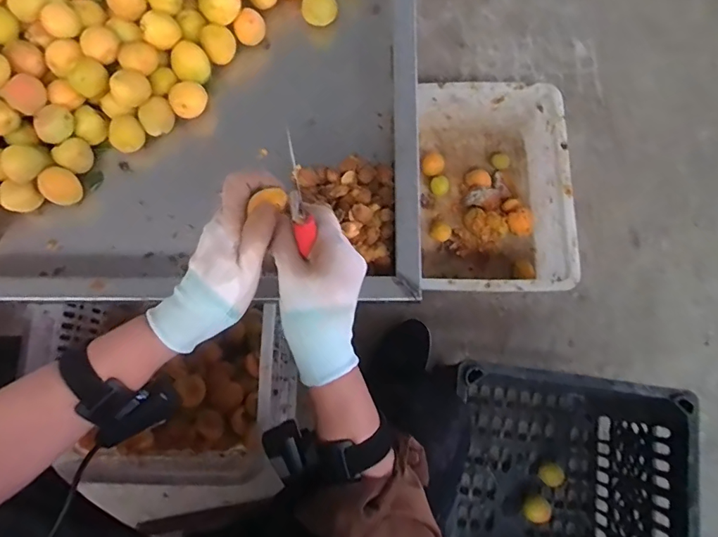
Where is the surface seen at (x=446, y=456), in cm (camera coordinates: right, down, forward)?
(7.8, 16.7, 42.1)

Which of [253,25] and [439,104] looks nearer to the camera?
[253,25]

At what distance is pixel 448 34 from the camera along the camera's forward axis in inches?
40.07

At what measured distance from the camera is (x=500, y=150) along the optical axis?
3.169 feet

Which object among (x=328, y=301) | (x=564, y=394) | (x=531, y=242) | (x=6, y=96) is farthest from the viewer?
(x=531, y=242)

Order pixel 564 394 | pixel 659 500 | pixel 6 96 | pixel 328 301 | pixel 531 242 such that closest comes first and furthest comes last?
1. pixel 328 301
2. pixel 6 96
3. pixel 659 500
4. pixel 564 394
5. pixel 531 242

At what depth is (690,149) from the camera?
942 millimetres

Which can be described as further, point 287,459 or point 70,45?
point 70,45

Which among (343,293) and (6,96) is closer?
(343,293)

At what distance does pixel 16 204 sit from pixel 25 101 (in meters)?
0.117

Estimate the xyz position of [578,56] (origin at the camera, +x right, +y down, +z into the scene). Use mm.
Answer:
(476, -459, 1028)

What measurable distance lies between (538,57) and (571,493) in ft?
2.835

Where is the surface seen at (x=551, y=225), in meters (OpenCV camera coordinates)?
(0.347, -0.078, 0.857)

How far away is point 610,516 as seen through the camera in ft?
2.348

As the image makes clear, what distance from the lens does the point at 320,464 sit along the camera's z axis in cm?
38.7

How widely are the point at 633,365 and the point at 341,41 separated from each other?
2.512 ft

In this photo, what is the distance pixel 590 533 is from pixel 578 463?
0.103m

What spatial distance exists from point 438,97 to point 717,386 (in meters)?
0.695

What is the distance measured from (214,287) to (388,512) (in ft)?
0.729

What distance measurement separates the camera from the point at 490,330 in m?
0.909

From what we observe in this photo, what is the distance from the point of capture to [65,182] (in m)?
0.544

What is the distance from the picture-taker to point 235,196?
1.271ft

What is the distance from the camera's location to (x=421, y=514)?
0.385m
